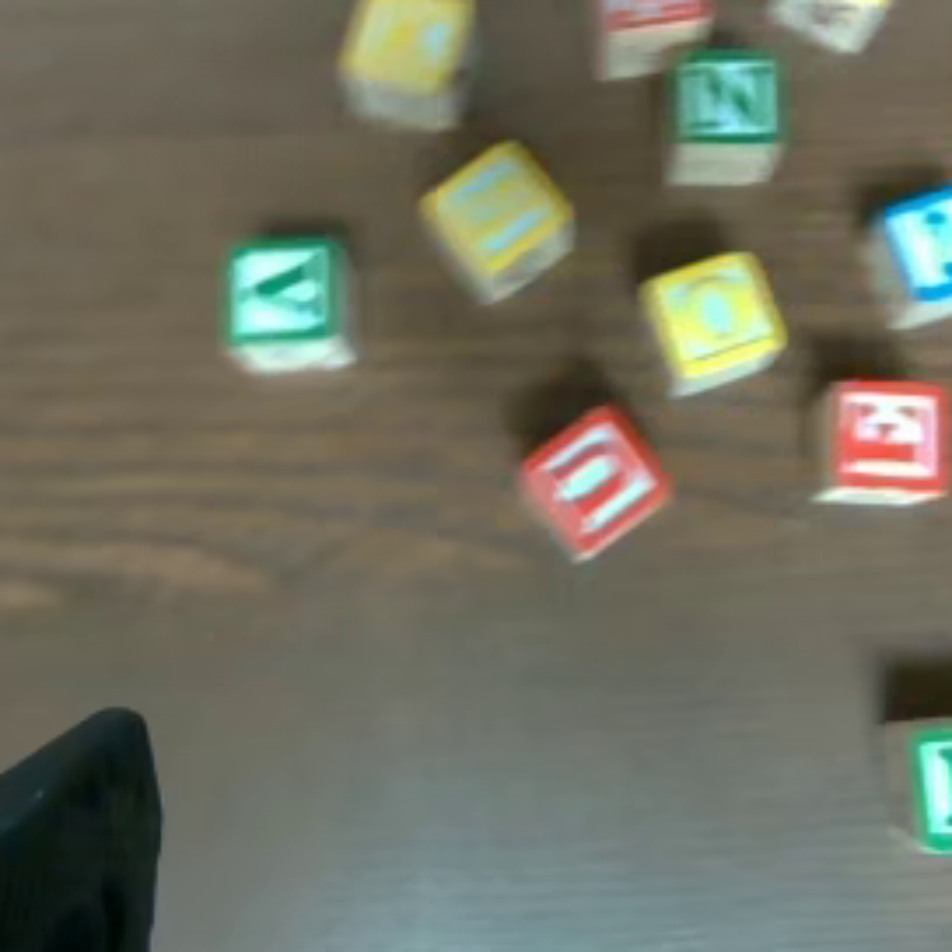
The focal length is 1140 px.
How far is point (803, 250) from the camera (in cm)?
35.0
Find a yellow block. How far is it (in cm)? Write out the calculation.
Location: (404, 47)
Edges: (351, 24), (467, 49)
Apparent span = √((467 − 351)² + (49 − 24)²) = 119 px
Physical span ≈ 3.5 cm
Distance = focal length × physical span ÷ apparent span = 1140 × 3.5 ÷ 119 = 33.5 cm
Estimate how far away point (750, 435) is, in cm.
33.7
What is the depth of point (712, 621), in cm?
32.5
